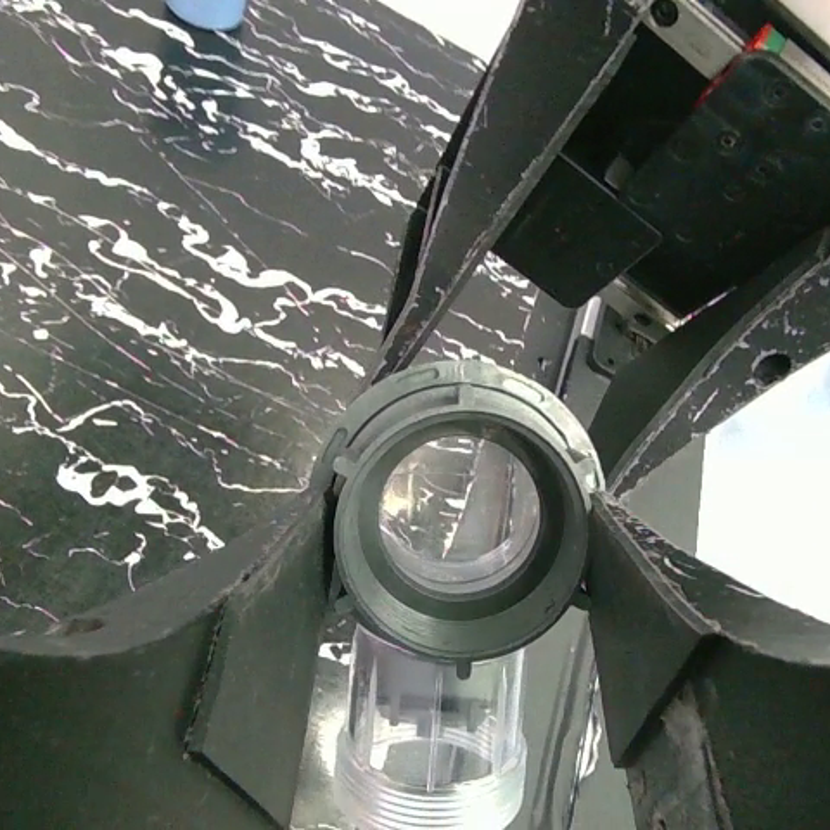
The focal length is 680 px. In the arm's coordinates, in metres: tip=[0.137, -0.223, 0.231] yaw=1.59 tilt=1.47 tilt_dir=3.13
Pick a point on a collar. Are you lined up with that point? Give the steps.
Collar: pixel (554, 597)
Spot straight below the gripper: (456, 510)
Offset right in the picture ≈ 0.020 m
Offset up in the picture ≈ -0.019 m
Picture right, in the arm's axes = (cos(yaw), sin(yaw)) = (cos(1.59), sin(1.59)) = (-0.019, 1.000)
Picture up, in the arm's axes = (-sin(yaw), cos(yaw)) = (-1.000, -0.019)
Move = offset right · picture right + offset up · picture up = 0.020 · (-0.019, 1.000) + (-0.019) · (-1.000, -0.019) = (0.019, 0.020) m
Goal = tip + move = (0.137, -0.223) + (0.019, 0.020) = (0.156, -0.203) m
Length of the move = √(0.019² + 0.020²) = 0.028 m
Lined up (within 0.02 m)? 0.028 ≥ 0.02, so no
